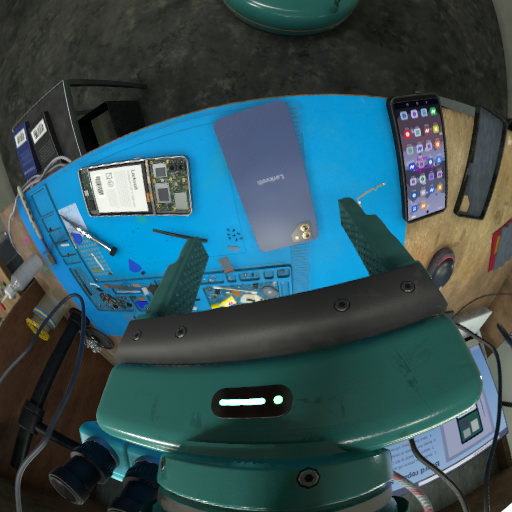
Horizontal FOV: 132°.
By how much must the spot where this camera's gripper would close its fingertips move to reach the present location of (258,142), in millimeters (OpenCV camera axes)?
(-6, -100, 60)

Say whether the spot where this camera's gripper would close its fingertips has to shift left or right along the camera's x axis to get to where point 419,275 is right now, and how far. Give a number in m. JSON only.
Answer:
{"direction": "right", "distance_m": 0.040}

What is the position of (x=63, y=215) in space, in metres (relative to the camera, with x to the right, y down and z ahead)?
(-0.317, -0.067, 0.266)

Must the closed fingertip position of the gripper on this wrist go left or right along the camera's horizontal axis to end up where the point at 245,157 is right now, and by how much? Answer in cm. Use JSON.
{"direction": "left", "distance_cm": 2.0}

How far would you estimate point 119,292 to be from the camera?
0.364 meters

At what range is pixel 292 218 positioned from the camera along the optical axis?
0.863 feet

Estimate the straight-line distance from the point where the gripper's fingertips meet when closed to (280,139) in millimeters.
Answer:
118

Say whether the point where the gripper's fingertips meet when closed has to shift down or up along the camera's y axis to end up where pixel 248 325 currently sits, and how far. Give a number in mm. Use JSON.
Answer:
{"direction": "down", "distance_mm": 38}

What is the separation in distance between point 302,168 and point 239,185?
72 millimetres

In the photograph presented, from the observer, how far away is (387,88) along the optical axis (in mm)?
678

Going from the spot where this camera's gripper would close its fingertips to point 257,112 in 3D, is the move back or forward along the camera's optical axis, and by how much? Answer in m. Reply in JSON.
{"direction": "forward", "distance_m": 0.041}

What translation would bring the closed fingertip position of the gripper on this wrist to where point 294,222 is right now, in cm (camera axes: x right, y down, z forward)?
(3.8, -2.2, 11.5)

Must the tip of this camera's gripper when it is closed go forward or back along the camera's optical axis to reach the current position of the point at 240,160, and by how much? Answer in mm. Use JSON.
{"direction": "forward", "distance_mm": 72}

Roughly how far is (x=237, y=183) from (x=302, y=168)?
0.074 m

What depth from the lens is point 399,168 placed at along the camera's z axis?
219 mm

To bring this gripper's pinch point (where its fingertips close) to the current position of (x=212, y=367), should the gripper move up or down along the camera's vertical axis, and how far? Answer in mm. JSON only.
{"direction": "down", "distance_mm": 48}

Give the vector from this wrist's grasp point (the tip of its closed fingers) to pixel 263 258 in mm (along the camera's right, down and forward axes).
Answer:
(1, 22, 155)

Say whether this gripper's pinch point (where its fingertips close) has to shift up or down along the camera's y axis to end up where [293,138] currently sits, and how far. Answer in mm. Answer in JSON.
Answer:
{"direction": "up", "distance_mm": 104}

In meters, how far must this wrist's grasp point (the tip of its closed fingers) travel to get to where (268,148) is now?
0.114

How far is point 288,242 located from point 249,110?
16.6 cm
